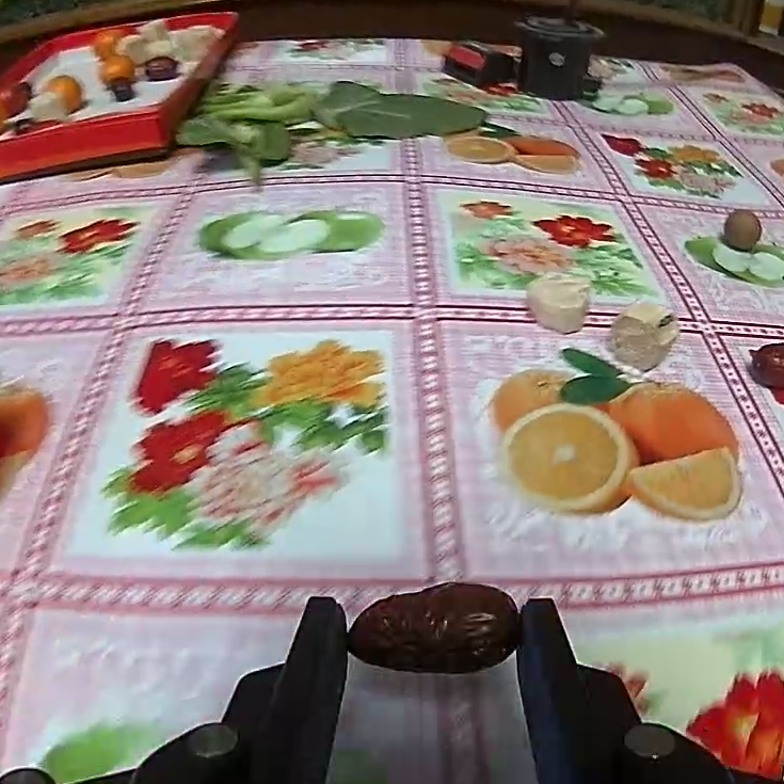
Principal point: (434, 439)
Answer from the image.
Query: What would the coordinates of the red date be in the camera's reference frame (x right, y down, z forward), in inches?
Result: [0.0, 1.2, 4.3]
